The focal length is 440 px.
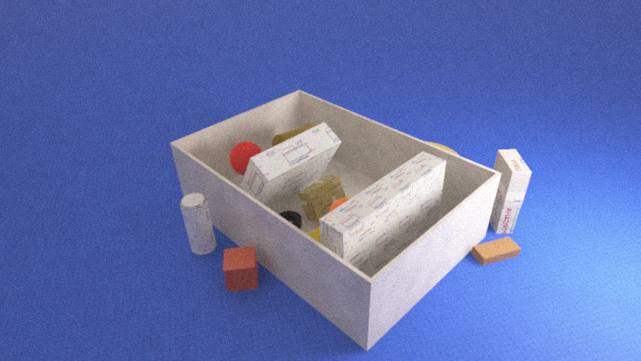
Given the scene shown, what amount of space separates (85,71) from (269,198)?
4.289ft

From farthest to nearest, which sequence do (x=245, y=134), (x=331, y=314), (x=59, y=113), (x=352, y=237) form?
(x=59, y=113) > (x=245, y=134) > (x=331, y=314) > (x=352, y=237)

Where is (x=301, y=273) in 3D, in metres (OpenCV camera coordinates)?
(-0.035, 0.171, 0.812)

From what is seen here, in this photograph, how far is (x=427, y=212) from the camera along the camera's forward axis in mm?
913

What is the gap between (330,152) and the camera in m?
1.049

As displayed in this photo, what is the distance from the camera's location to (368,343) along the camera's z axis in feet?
2.447

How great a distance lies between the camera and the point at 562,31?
84.66 inches

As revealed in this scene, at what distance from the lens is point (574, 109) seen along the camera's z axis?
4.834ft

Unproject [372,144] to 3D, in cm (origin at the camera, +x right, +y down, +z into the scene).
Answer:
(13.0, -9.0, 110.8)

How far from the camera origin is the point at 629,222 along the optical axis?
39.71 inches

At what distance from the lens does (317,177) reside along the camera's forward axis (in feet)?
3.777

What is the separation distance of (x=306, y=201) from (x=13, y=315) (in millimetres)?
610

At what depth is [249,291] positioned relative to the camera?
871mm

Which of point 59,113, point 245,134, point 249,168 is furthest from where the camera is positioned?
point 59,113

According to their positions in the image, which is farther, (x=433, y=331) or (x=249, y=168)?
(x=249, y=168)

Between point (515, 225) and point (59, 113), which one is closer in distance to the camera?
point (515, 225)

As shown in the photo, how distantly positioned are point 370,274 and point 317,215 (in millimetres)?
216

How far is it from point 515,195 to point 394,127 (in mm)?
545

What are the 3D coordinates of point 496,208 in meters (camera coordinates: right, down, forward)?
(0.390, 0.061, 0.978)

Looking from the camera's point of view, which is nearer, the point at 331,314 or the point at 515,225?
the point at 331,314

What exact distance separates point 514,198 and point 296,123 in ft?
2.041

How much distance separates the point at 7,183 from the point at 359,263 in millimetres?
1010

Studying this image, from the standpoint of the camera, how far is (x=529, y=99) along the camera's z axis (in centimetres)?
153.9
